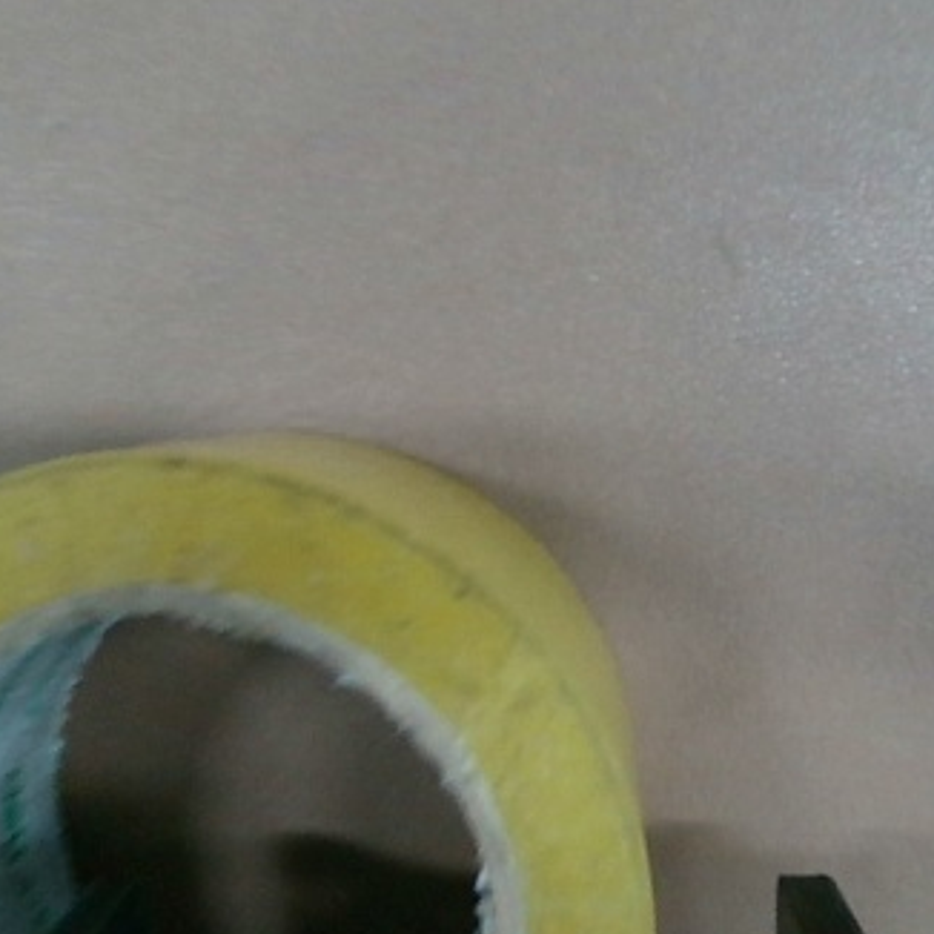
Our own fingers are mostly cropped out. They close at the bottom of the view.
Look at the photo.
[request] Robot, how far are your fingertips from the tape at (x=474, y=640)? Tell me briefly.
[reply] The tape at (x=474, y=640) sits 0.07 m from the gripper's fingertips.
